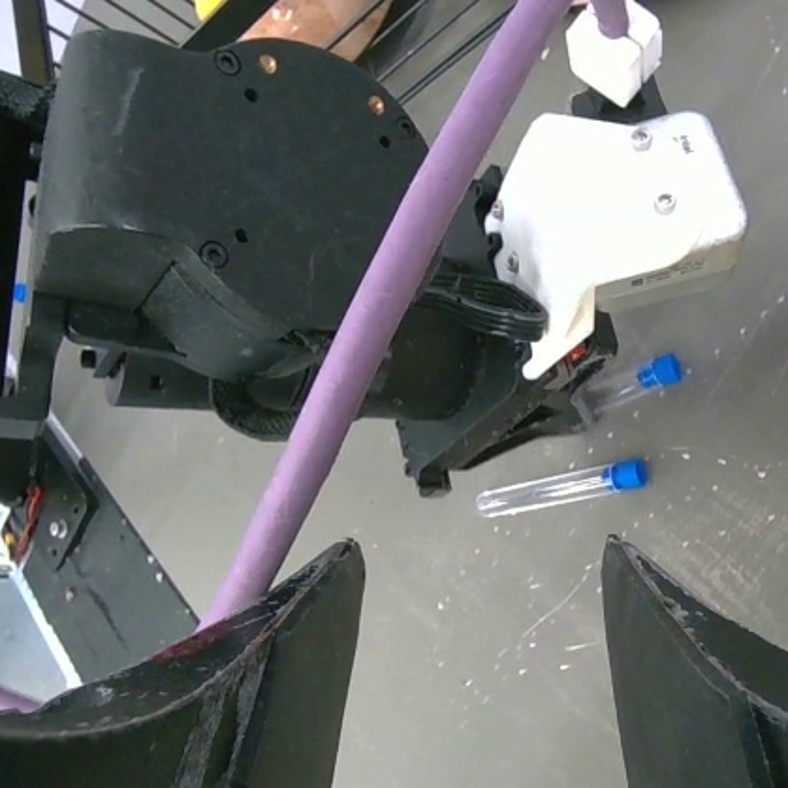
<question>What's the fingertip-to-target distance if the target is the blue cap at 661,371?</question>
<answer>0.198m.</answer>
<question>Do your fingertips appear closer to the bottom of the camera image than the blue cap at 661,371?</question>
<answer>Yes.</answer>
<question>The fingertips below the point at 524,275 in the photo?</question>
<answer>Yes.</answer>
